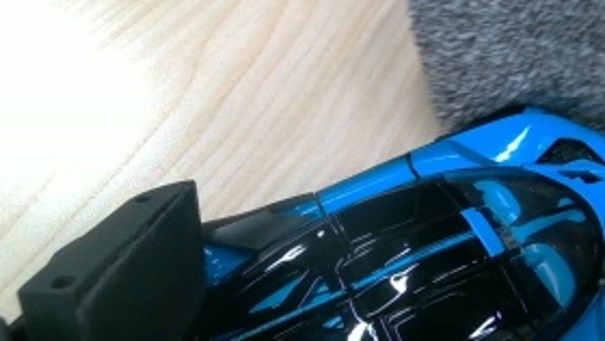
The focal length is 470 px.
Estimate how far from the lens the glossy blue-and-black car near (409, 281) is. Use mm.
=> About 86 millimeters from the camera.
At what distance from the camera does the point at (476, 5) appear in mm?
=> 136 millimeters or so.
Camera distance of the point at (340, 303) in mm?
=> Around 86 millimeters.
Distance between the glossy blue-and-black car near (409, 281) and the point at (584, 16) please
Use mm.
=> The distance is about 98 millimeters.
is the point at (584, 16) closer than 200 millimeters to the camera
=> Yes
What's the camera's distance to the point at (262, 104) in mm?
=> Roughly 165 millimeters.
